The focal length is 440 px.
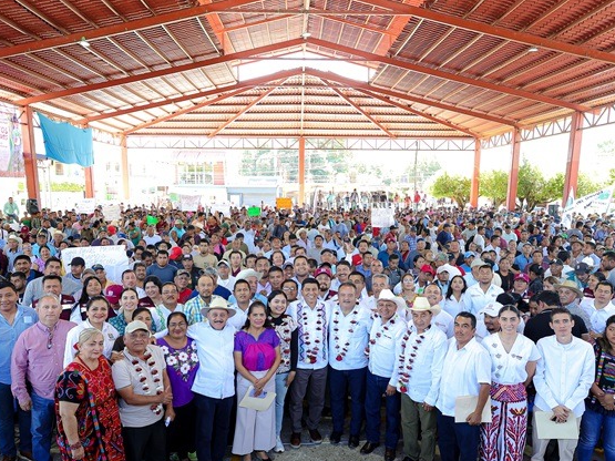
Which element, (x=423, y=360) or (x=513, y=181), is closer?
(x=423, y=360)

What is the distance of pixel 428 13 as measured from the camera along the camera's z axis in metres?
11.5

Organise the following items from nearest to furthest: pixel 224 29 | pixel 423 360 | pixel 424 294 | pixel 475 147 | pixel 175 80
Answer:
1. pixel 423 360
2. pixel 424 294
3. pixel 224 29
4. pixel 175 80
5. pixel 475 147

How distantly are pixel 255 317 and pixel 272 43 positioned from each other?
16630 mm

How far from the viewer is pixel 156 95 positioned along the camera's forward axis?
68.3 feet

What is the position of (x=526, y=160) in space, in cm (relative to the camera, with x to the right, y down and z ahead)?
(1185, -379, 2332)

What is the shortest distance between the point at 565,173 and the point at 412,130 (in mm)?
10698

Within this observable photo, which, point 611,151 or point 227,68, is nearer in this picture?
point 227,68

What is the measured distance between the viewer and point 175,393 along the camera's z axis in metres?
3.74

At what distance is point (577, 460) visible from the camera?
409 cm

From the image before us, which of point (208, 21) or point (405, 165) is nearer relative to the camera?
point (208, 21)

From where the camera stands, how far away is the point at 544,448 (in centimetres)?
362

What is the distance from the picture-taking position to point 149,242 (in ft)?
32.7

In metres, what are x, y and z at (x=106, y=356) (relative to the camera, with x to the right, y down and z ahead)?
(-1.62, 1.02, 3.66)

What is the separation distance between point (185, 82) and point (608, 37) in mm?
15684

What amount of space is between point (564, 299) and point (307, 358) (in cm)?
273

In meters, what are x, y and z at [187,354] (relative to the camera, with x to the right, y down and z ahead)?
(-0.99, 1.03, 3.74)

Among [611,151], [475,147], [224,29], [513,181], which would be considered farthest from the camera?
[611,151]

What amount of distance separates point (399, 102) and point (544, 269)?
17880 millimetres

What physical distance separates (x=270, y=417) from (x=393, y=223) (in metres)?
9.53

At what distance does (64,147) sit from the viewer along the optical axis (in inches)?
728

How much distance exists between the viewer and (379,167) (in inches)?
2529

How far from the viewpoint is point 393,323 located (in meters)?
4.13
